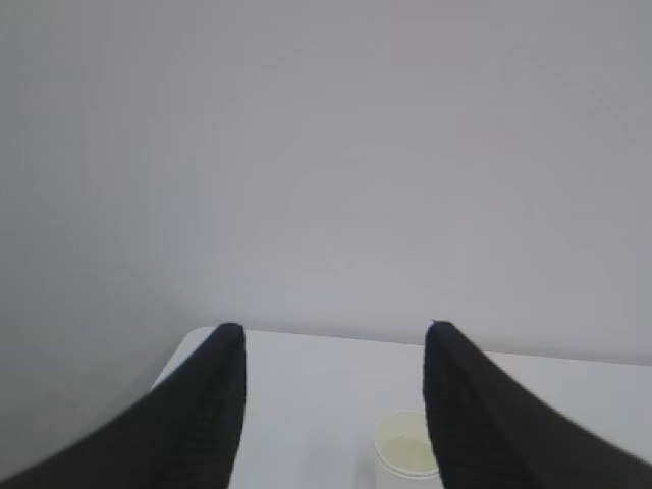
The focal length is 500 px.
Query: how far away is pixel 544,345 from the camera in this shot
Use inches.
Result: 26.0
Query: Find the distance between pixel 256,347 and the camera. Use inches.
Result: 26.2
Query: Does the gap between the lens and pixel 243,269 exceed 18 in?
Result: yes
